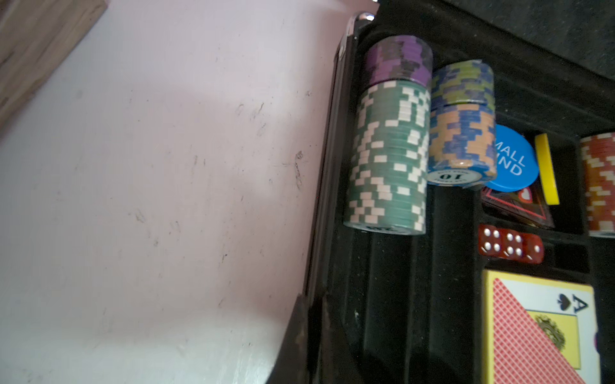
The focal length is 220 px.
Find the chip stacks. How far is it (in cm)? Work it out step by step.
Position in the image: (385, 156)
Opposite edges: (352, 155), (427, 158)
Apparent size = sqrt((427 - 352)^2 + (158 - 155)^2) = 75 px
Actual size ≈ 3.5 cm
Depth = focal length * actual size / apparent size = 220 * 3.5 / 75 = 10.3 cm
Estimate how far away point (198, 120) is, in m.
0.124
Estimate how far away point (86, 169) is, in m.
0.108
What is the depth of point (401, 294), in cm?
12.7
